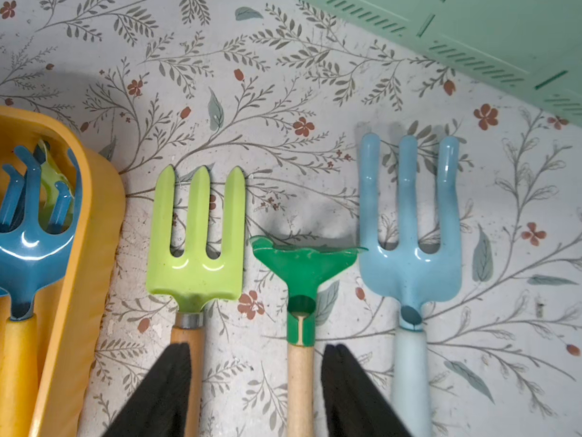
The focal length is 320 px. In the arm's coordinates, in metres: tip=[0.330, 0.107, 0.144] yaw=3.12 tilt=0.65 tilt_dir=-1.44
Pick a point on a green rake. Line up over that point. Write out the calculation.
Green rake: pixel (304, 264)
Going straight down, the gripper lands at: (283, 291)
Offset right in the image ≈ 0.015 m
Offset up in the image ≈ 0.018 m
Image right, in the arm's axes = (cos(yaw), sin(yaw)) = (cos(3.12), sin(3.12)) = (-1.000, 0.022)
Image up, in the arm's axes = (-sin(yaw), cos(yaw)) = (-0.022, -1.000)
Move = offset right × image right + offset up × image up = 0.015 × (-1.000, 0.022) + 0.018 × (-0.022, -1.000) = (-0.015, -0.018) m
New position = tip + move = (0.330, 0.107) + (-0.015, -0.018) = (0.315, 0.089) m
Distance to move = √((-0.015)² + (-0.018)²) = 0.023 m
Lined up before the move (within 0.02 m)? 0.023 ≥ 0.02, so no
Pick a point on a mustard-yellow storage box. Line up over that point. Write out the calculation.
Mustard-yellow storage box: pixel (100, 214)
Going straight down, the gripper lands at: (283, 291)
Offset right in the image ≈ -0.114 m
Offset up in the image ≈ 0.048 m
Image right, in the arm's axes = (cos(yaw), sin(yaw)) = (cos(3.12), sin(3.12)) = (-1.000, 0.022)
Image up, in the arm's axes = (-sin(yaw), cos(yaw)) = (-0.022, -1.000)
Move = offset right × image right + offset up × image up = -0.114 × (-1.000, 0.022) + 0.048 × (-0.022, -1.000) = (0.113, -0.051) m
New position = tip + move = (0.330, 0.107) + (0.113, -0.051) = (0.443, 0.056) m
Distance to move = √(0.113² + (-0.051)²) = 0.124 m
Lined up before the move (within 0.02 m)? 0.124 ≥ 0.02, so no
